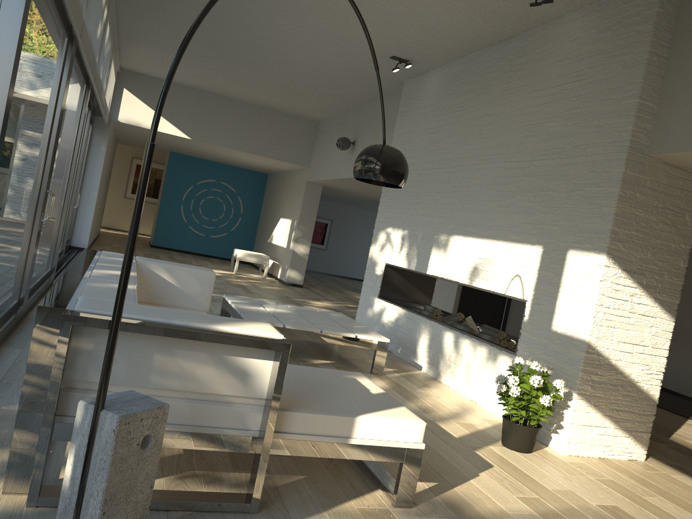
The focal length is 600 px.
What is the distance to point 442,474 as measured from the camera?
300 centimetres

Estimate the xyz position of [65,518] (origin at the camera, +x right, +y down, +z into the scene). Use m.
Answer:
(-0.77, 0.73, 1.64)

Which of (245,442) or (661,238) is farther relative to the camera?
(661,238)

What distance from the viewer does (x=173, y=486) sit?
2.28m

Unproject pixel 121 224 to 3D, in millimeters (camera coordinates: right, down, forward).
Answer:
(-6297, -778, 16794)

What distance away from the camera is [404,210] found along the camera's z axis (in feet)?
21.4

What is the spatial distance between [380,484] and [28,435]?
4.70 feet

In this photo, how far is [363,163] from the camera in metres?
2.95

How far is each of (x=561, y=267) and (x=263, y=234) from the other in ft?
32.8

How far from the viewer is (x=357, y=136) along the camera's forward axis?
8882 mm

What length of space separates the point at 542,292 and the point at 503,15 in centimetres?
224

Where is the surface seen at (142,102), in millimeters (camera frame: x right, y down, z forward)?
(-3373, -2473, 9920)

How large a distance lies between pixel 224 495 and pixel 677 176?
3.38 metres

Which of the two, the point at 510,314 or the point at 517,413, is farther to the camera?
the point at 510,314

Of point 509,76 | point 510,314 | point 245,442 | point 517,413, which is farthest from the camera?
point 510,314

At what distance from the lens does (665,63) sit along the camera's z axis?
376 cm

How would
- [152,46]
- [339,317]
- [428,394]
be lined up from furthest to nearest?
[152,46], [339,317], [428,394]

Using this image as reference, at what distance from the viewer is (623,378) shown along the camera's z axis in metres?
3.87

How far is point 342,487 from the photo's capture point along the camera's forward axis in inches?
102

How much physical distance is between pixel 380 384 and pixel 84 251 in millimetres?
2351

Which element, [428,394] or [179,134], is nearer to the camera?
[428,394]

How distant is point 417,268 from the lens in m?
5.99

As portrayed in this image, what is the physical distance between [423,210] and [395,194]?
782 millimetres
